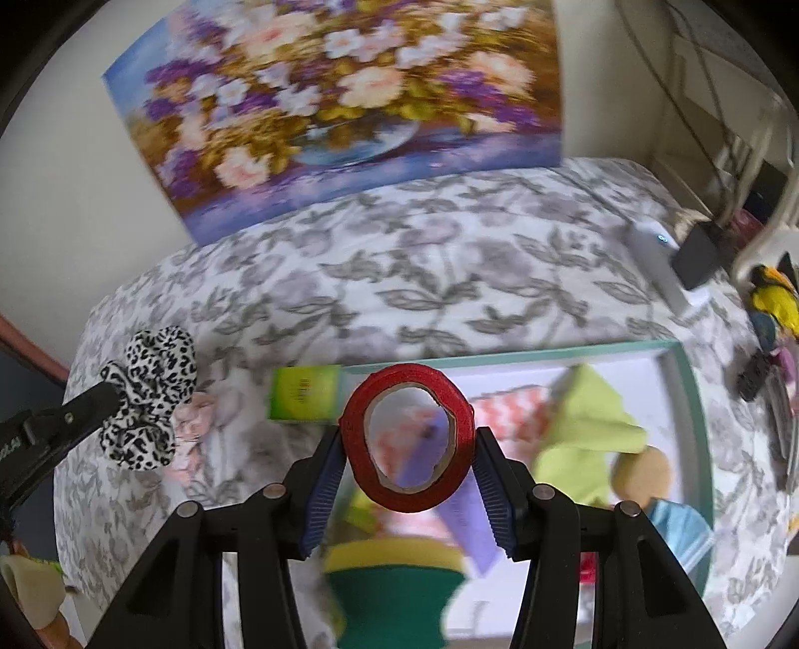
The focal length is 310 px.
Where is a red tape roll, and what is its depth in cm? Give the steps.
Position in the image: (406, 375)
Opposite edges: (349, 459), (473, 414)
Size in the image = √((473 - 349)² + (459 - 414)²) = 132 px
Physical size ≈ 5.0 cm
Depth = focal length × physical size / size in the image = 310 × 5.0 / 132 = 11.7 cm
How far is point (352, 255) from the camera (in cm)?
32.5
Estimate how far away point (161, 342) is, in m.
0.14
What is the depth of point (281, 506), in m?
0.07
